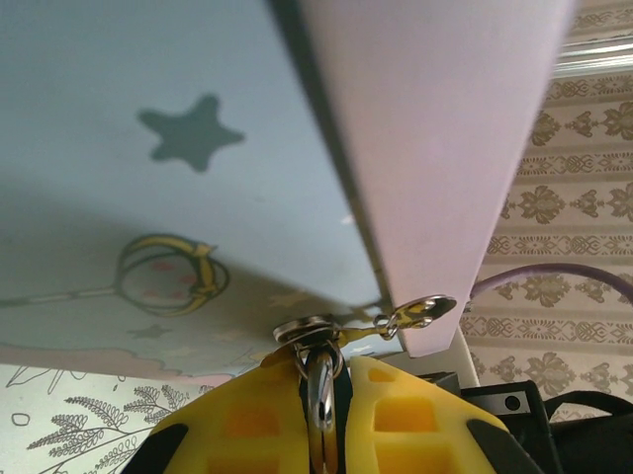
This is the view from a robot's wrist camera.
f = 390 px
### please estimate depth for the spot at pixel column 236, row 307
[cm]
6.7 cm

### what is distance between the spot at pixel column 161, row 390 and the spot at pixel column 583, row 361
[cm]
67.8 cm

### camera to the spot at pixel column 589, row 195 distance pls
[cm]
64.4 cm

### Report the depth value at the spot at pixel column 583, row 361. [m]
0.609 m

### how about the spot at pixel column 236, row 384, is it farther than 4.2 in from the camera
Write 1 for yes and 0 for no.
0

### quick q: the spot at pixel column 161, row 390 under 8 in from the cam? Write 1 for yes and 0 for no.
1

